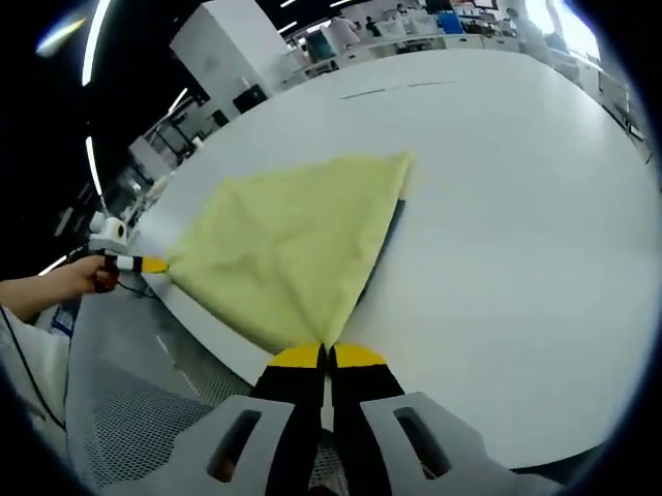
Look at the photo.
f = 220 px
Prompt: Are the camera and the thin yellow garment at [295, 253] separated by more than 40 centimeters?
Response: No.

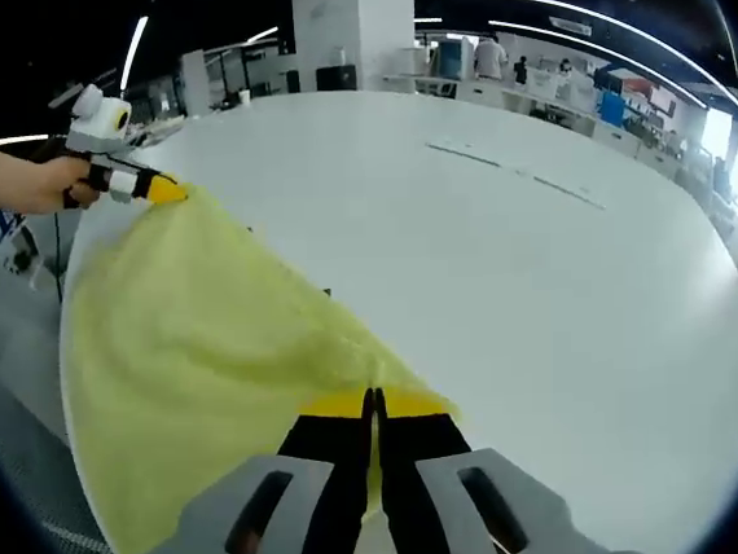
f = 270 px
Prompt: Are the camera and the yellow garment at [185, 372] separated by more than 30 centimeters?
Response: No.

